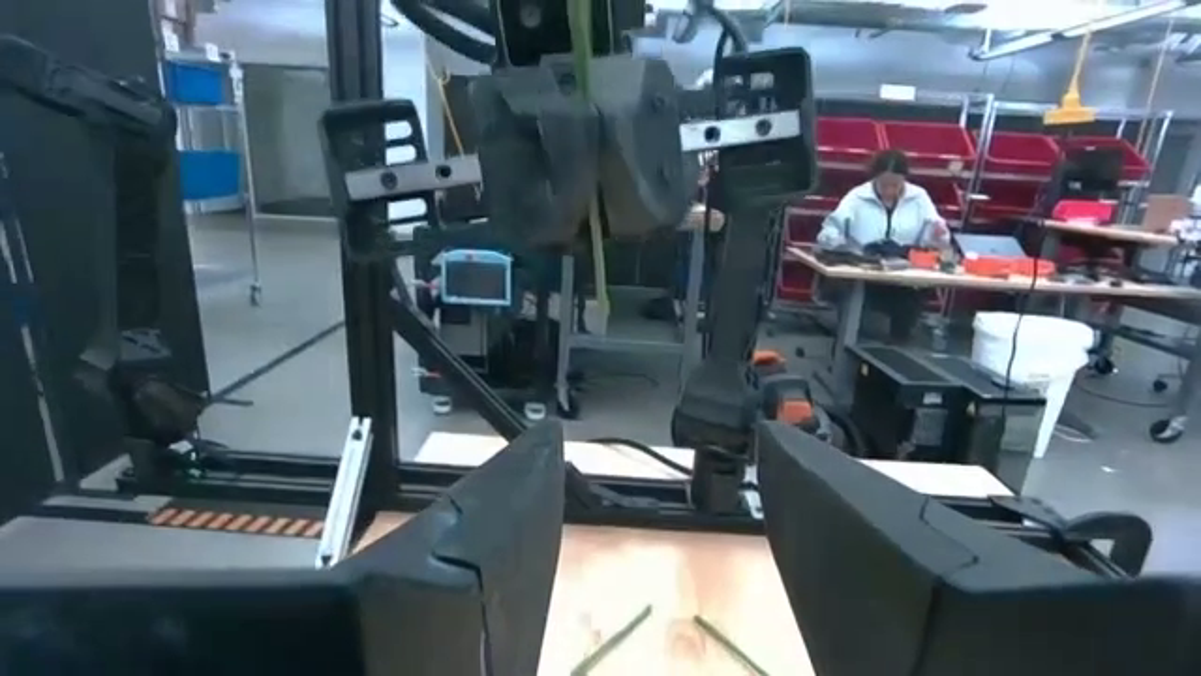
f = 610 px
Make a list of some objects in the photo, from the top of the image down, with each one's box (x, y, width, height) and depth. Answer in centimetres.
blue plastic bin: [165, 62, 60, 43], 336.4 cm
red plastic bin: [882, 120, 94, 53], 379.1 cm
red plastic bin: [983, 131, 79, 47], 378.9 cm
red plastic bin: [1058, 137, 92, 43], 368.8 cm
blue plastic bin: [180, 150, 62, 51], 347.3 cm
red plastic bin: [918, 178, 45, 42], 381.4 cm
red plastic bin: [972, 180, 71, 42], 379.4 cm
white bucket: [972, 312, 122, 146], 252.7 cm

